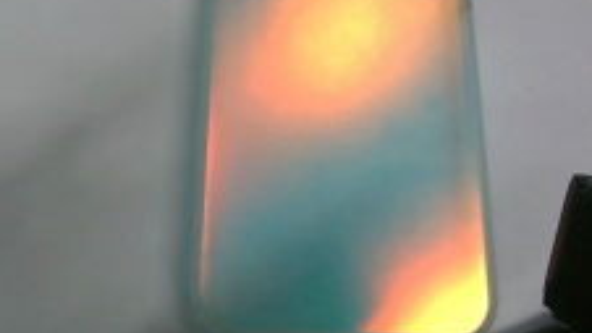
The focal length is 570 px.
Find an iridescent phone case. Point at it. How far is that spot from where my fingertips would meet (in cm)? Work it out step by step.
Where the fingertips would meet: pixel (263, 208), depth ≈ 11.4 cm
Iridescent phone case: pixel (344, 221), depth ≈ 14.8 cm
Ahead = object depth − fingertip depth = 14.8 − 11.4 = 3.4 cm
Right of the fingertips ≈ 2.4 cm
Down from the fingertips ≈ 0.6 cm
Straight-line distance = √(ahead² + right² + down²) = √(3.4² + 2.4² + 0.6²) = 4.2 cm
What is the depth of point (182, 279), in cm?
14.5
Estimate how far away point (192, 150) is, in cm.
15.4
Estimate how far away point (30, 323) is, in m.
0.142
